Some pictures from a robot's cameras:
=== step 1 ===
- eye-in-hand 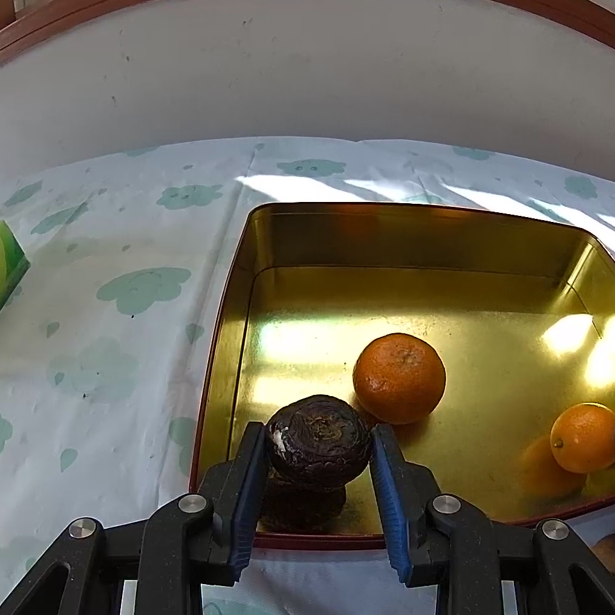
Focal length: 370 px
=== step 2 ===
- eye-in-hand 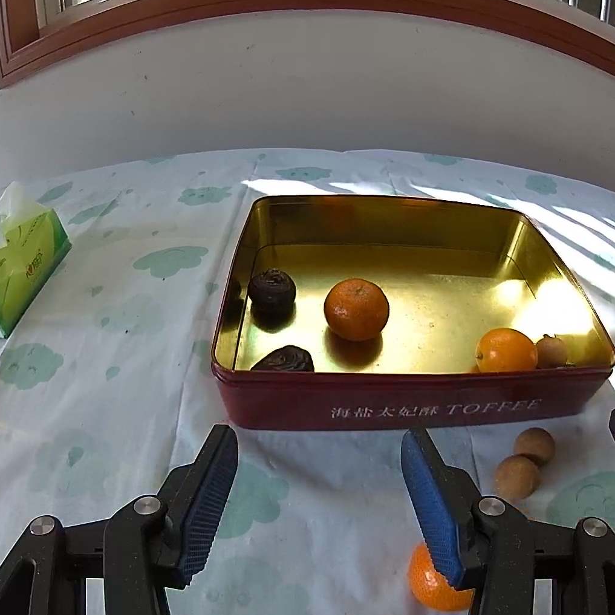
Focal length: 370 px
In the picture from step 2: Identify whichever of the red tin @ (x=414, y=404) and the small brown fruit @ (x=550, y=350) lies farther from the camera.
The small brown fruit sits farther back.
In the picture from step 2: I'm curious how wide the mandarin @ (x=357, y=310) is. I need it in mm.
Approximately 41 mm.
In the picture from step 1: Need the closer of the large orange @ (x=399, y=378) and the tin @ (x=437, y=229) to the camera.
It looks like the large orange is nearer.
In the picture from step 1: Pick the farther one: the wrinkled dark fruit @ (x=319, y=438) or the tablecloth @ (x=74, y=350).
It's the tablecloth.
